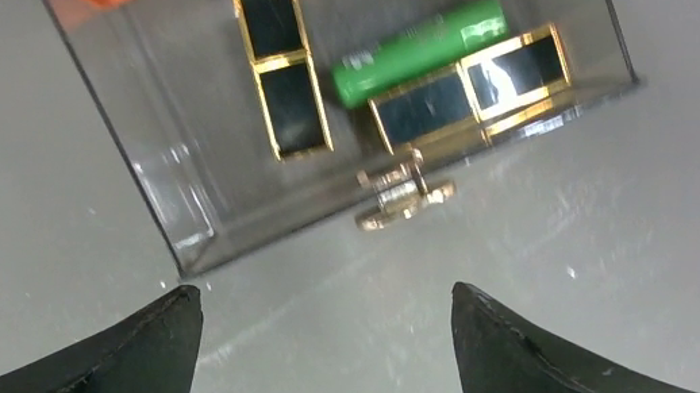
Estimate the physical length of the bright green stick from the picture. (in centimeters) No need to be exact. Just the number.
7
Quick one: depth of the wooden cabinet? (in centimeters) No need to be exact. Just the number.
not in the image
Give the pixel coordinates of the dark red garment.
not visible
